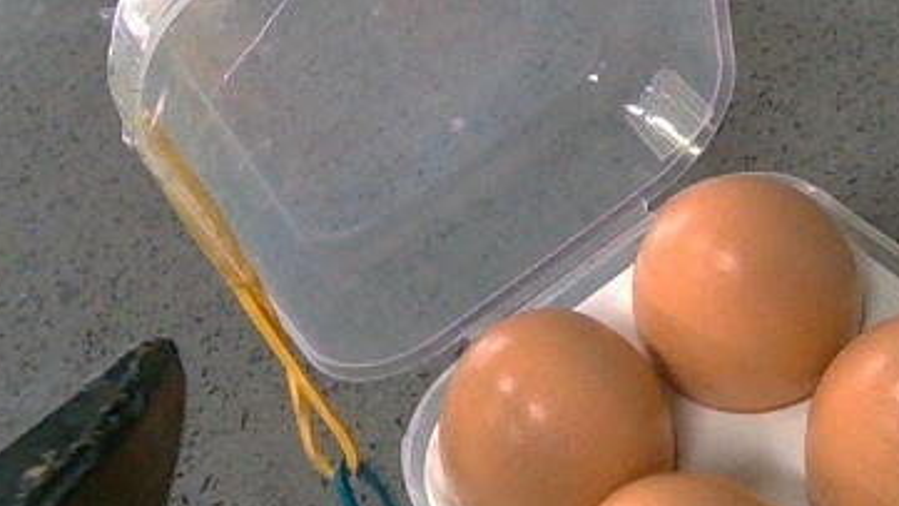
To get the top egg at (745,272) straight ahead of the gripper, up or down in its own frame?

Move the gripper down.

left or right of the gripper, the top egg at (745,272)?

From what I can see, right.

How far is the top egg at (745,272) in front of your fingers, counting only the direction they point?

Estimated 0.064 meters.

